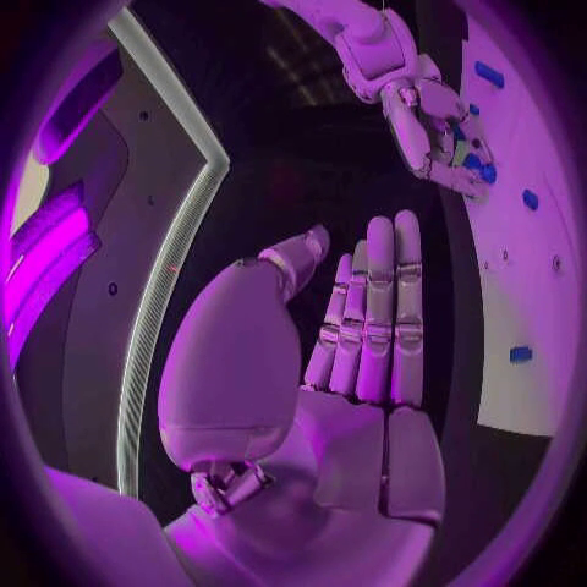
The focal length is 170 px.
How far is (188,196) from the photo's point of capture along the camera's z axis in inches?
53.16

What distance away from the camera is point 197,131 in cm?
124.1

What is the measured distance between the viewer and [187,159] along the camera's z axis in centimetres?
126.0
